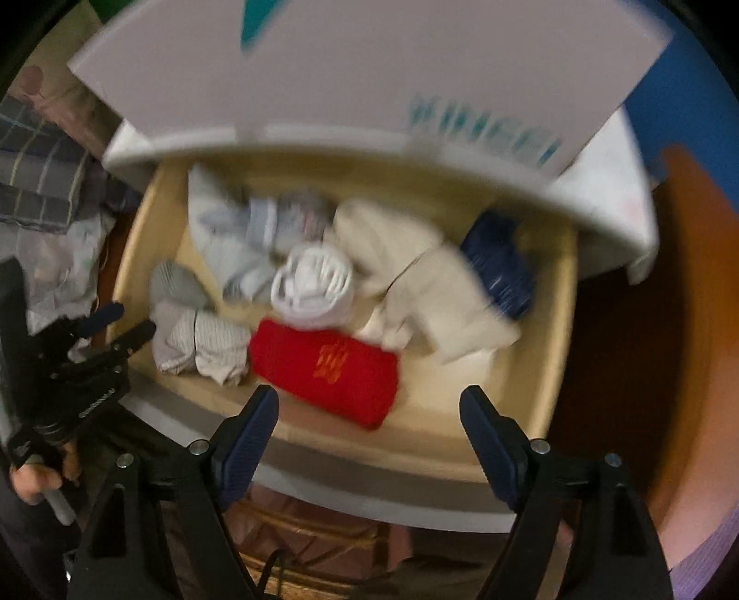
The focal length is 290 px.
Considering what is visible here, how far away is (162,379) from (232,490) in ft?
0.589

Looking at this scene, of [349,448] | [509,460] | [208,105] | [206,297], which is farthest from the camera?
[206,297]

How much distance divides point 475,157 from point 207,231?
0.743 ft

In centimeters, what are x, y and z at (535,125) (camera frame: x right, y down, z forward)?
(6.8, -7.6, 8.1)

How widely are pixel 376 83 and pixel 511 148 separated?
6.7 cm

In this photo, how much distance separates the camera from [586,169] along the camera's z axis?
130 millimetres

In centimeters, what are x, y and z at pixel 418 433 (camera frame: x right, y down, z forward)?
(4.6, 11.0, 23.8)

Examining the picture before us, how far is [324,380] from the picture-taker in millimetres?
211

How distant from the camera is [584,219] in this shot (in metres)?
0.135

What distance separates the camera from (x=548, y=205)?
13.6cm

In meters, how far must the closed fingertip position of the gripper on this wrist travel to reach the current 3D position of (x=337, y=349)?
0.091

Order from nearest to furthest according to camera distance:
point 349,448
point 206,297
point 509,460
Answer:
point 509,460 → point 349,448 → point 206,297

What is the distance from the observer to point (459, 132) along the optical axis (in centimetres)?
10.2

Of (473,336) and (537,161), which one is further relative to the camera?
(473,336)

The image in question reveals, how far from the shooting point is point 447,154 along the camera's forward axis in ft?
0.398

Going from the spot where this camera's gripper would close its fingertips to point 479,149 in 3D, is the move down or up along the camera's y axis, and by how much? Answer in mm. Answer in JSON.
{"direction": "up", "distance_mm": 113}

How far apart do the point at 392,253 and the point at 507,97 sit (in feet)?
0.493

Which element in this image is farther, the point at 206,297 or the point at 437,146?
the point at 206,297

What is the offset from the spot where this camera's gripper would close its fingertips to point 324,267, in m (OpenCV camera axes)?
(-0.030, -0.066, 0.060)

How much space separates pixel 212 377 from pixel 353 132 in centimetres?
21.3

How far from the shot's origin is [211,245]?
22.3 centimetres

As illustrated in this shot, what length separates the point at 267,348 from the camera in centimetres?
21.5

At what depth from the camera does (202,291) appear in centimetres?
25.0

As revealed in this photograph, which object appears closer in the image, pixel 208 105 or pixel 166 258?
pixel 208 105

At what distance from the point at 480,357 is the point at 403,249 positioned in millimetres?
128

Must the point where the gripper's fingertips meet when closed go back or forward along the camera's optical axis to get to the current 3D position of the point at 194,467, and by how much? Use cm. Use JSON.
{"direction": "back", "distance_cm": 6.8}

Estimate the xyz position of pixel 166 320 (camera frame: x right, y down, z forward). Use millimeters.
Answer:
(-177, 8, 204)
